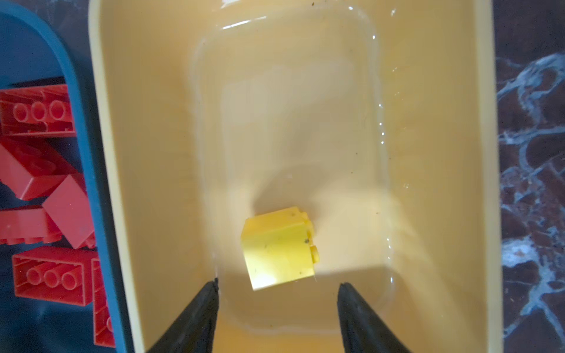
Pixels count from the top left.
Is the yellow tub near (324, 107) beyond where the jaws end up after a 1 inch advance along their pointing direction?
Yes

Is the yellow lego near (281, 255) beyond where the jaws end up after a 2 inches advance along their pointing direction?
No

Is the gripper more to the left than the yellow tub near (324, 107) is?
Yes

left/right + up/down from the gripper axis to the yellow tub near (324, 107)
Right: 1.3 inches; up: 2.6 inches

